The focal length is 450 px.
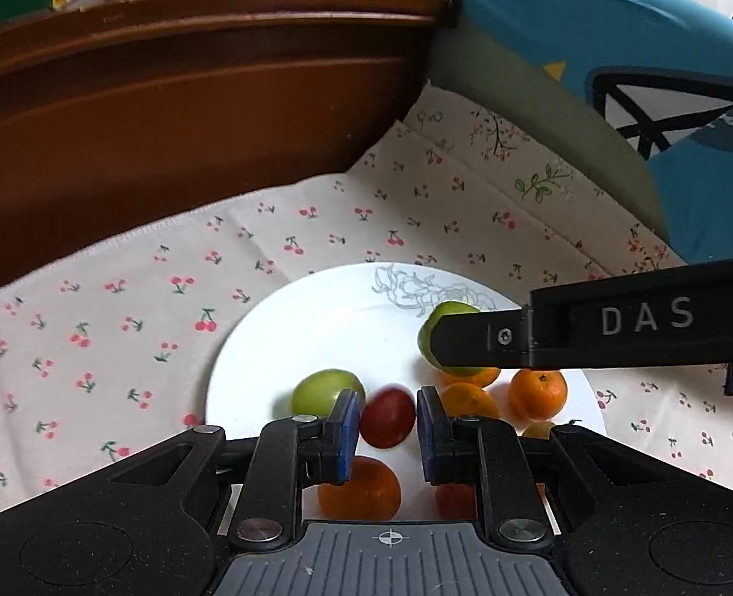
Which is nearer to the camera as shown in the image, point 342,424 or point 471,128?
point 342,424

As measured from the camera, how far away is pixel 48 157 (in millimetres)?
239

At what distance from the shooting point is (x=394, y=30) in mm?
322

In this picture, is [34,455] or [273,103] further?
[273,103]

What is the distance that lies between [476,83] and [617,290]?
12.24 inches

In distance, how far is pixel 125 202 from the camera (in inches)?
11.76

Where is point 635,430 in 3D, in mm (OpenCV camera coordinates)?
(159, 80, 226)

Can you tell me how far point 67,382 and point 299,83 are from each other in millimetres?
261

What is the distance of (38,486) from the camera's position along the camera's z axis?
0.16 m

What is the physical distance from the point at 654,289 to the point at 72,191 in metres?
0.34

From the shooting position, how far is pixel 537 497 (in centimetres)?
6.8

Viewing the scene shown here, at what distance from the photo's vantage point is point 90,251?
26.8 cm

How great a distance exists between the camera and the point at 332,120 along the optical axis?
354 millimetres

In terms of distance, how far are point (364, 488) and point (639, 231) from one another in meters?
0.23

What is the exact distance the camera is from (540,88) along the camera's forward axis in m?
0.28

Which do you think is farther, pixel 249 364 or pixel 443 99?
pixel 443 99

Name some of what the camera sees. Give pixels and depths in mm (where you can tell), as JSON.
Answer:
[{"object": "white plate", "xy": [330, 320], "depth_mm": 255}, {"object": "teal cushion", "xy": [661, 54], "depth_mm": 200}, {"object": "green fruit", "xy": [327, 392]}, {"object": "cloth", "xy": [89, 331], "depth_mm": 225}, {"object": "red fruit", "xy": [387, 419]}]

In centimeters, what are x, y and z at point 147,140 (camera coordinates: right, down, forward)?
(-15.6, -11.0, 27.8)
